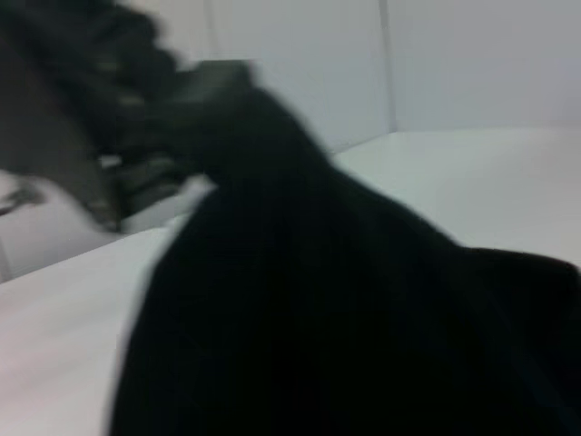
Question: Guess how far the spot at (434, 44) is from the lens. Tell me briefly.
Answer: Roughly 108.2 cm from the viewpoint.

Question: how far between the spot at (478, 206) and the spot at (507, 75)
Tell me briefly.
Answer: My estimate is 45.8 cm.

Question: Estimate how far from the lens the spot at (478, 206) is. Tell me briefly.
Answer: It's 65.2 cm away.

Question: Depth comparison between the spot at (507, 75) and the spot at (539, 233): which is farther? Tell me briefly.
Answer: I'd go with the spot at (507, 75).

Question: Is the spot at (415, 115) or the spot at (89, 375) the nearer one? Tell me briefly.
Answer: The spot at (89, 375) is nearer.

